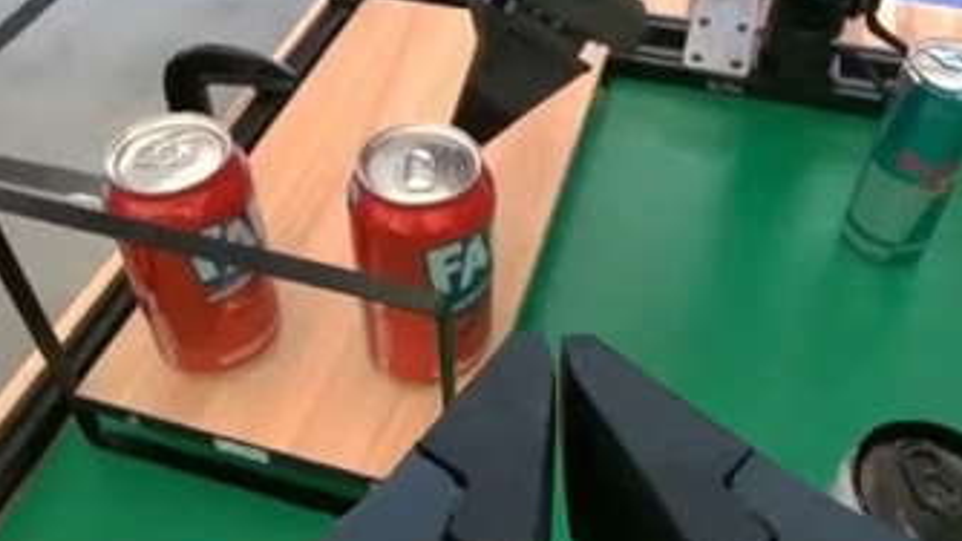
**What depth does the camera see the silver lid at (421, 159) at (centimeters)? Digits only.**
40.8

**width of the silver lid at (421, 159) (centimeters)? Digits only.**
5.4

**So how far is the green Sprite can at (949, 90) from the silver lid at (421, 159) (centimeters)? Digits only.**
30.8

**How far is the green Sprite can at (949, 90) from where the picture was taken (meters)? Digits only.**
0.512

